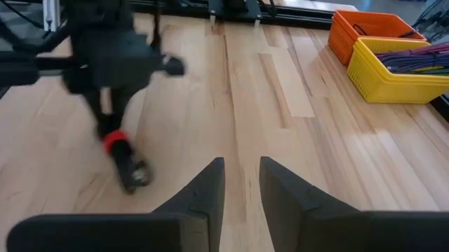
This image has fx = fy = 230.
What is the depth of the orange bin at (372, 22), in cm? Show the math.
Physical span ≈ 16.0 cm
Opposite edges: (328, 42), (401, 19)
Span in the image = √((401 - 328)² + (42 - 19)²) = 77 px
Distance = focal length · physical span / span in the image = 230 · 16.0 / 77 = 47.8 cm
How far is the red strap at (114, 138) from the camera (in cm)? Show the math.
Physical span ≈ 2.5 cm
Opposite edges: (104, 146), (122, 132)
Span in the image = √((122 - 104)² + (146 - 132)²) = 23 px
Distance = focal length · physical span / span in the image = 230 · 2.5 / 23 = 25.0 cm
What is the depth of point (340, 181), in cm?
29.8
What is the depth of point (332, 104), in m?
0.396
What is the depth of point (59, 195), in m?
0.245
